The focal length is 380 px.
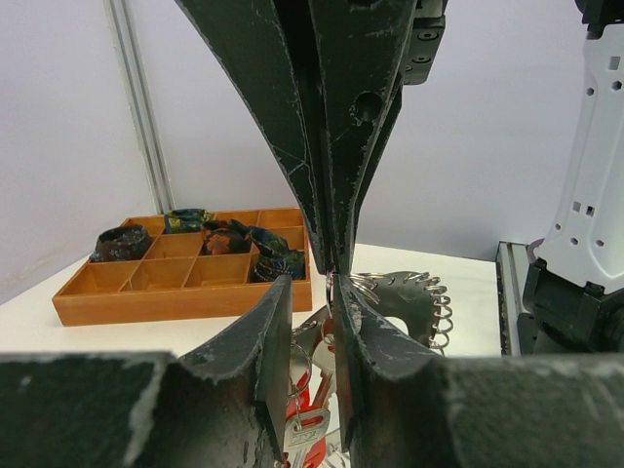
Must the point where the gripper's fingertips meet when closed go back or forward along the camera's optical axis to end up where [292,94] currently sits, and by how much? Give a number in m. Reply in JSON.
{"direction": "back", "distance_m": 0.049}

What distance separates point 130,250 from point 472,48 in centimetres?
60.0

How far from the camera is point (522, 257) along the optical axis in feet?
2.079

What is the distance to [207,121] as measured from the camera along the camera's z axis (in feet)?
2.529

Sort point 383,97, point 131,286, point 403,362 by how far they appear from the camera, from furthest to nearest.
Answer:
point 131,286, point 383,97, point 403,362

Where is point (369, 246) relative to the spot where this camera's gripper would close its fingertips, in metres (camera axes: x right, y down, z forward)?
(0.095, 0.004, 0.541)

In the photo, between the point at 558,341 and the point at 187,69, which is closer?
the point at 558,341

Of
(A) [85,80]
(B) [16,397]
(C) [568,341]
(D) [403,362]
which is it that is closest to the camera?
(B) [16,397]

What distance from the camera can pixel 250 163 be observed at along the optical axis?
2.564ft

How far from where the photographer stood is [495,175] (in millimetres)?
634

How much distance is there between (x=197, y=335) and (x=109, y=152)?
0.469 metres

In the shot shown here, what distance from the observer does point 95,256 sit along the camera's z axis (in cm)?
58.3

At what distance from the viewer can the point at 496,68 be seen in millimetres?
569

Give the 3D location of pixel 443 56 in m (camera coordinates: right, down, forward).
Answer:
(0.194, -0.274, 0.584)

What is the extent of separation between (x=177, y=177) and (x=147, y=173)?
0.066m

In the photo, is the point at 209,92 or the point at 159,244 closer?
the point at 159,244

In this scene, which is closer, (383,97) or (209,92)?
(383,97)

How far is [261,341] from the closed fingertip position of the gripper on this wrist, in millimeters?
66

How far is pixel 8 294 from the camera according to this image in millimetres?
596

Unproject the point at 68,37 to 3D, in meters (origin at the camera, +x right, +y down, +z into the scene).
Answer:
(-0.429, -0.337, 0.647)

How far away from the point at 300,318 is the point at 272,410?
449mm

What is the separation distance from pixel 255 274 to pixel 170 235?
203 mm

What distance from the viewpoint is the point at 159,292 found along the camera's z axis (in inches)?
19.85

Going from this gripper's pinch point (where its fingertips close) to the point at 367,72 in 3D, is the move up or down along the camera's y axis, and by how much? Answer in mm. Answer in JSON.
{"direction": "up", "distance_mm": 58}

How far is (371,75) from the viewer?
0.092 metres

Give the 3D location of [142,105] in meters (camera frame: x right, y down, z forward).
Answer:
(-0.367, -0.267, 0.791)

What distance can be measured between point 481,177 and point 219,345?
2.122 ft
